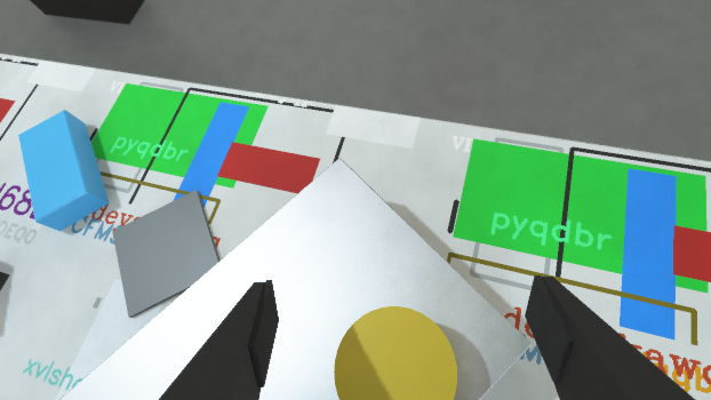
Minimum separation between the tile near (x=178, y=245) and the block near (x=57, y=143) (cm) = 2.2
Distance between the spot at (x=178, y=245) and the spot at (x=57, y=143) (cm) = 11.1
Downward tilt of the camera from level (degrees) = 66
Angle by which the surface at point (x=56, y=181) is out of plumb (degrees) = 90
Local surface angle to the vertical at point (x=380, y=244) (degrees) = 90
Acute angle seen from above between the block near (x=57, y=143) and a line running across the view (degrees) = 60
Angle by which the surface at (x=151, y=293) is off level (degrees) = 0
